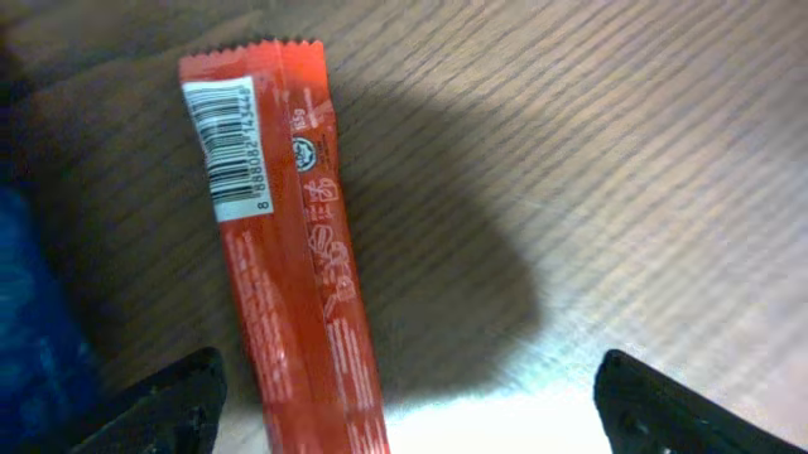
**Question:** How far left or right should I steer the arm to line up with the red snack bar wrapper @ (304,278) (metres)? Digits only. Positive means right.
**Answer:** -0.023

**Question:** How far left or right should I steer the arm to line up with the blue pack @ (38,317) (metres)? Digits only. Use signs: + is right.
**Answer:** -0.080

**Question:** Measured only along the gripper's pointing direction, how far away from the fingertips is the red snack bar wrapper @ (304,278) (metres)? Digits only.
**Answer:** 0.009

